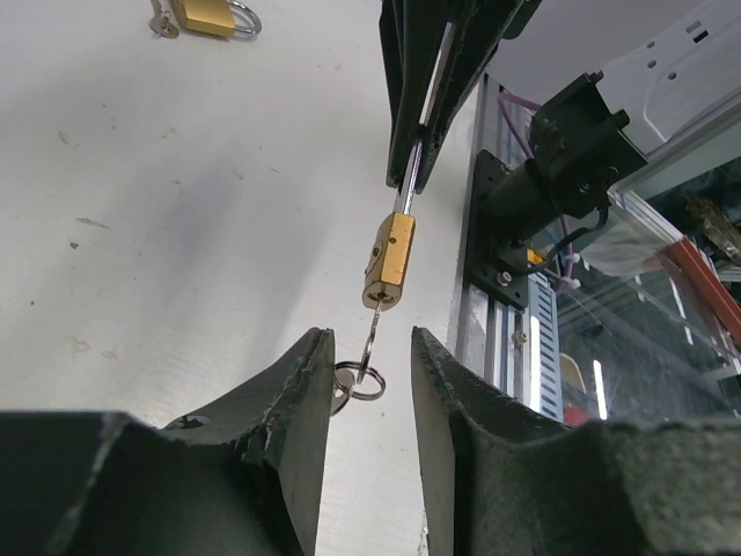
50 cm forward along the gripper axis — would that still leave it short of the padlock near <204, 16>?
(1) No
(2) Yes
(1) No
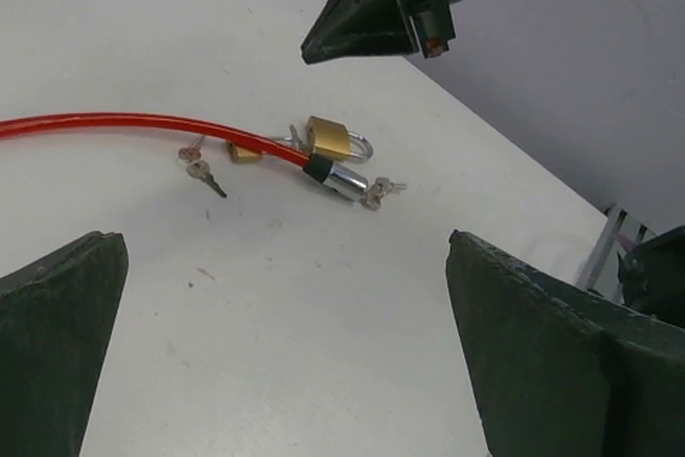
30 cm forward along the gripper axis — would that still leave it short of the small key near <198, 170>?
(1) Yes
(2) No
(2) No
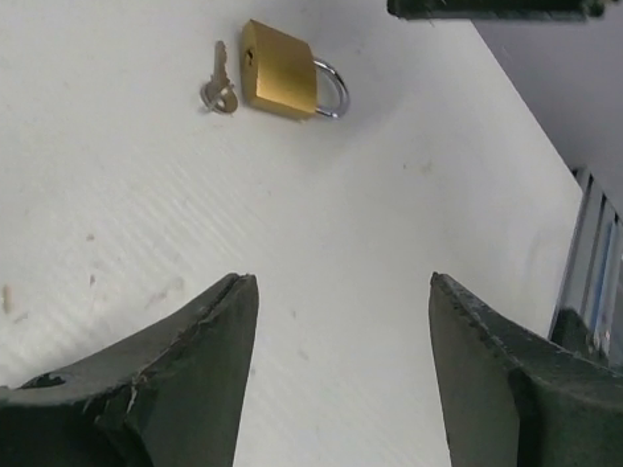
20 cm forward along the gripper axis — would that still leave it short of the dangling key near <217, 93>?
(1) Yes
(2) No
(2) No
